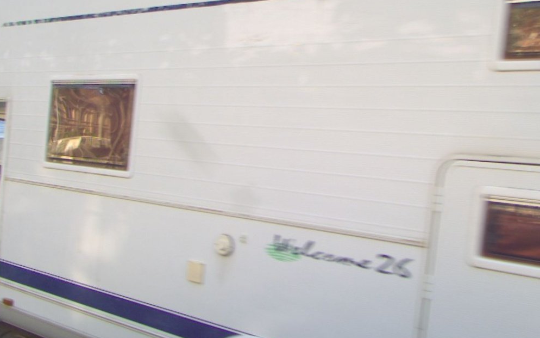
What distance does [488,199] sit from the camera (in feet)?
6.99

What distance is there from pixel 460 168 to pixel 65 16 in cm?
299

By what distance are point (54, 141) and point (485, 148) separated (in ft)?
9.77

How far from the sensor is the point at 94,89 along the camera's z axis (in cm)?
382

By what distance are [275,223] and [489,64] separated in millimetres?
1253

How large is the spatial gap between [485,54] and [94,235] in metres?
2.60

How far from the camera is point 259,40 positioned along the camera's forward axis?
9.60ft

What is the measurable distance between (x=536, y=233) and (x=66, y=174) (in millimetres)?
3028

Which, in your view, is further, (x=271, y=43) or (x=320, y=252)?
(x=271, y=43)

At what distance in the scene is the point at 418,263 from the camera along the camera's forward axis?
2.32 meters

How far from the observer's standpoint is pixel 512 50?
218cm

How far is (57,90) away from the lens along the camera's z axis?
397 centimetres

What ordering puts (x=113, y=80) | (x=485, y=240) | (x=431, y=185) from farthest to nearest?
(x=113, y=80) > (x=431, y=185) > (x=485, y=240)

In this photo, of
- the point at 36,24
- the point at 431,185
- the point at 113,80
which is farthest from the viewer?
the point at 36,24

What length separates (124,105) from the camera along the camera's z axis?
11.5 ft

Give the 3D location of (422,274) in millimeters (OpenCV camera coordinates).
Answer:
(672, 444, 2287)

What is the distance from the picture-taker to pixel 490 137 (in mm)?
2216

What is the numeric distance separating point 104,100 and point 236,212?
1.33m

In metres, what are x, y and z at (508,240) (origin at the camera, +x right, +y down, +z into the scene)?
(0.99, 0.29, 2.15)

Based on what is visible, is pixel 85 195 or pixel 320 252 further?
pixel 85 195

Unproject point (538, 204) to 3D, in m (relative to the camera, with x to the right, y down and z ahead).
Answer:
(1.05, 0.14, 2.03)

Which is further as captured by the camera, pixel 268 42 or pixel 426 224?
pixel 268 42

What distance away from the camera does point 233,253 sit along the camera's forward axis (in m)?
2.90
